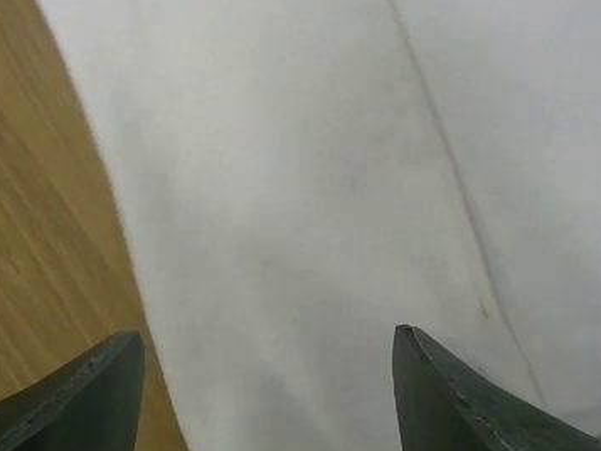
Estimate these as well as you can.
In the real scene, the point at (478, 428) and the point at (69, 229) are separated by 17.1 centimetres, point to point.
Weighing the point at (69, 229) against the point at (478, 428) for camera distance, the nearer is the point at (478, 428).
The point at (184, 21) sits 20.4 centimetres from the camera.
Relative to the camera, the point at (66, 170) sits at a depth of 22.1 centimetres.
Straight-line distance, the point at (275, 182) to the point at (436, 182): 4.7 centimetres.
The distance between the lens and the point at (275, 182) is 19.9 centimetres.
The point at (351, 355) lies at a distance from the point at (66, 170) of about 11.2 centimetres.
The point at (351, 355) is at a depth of 19.6 centimetres.
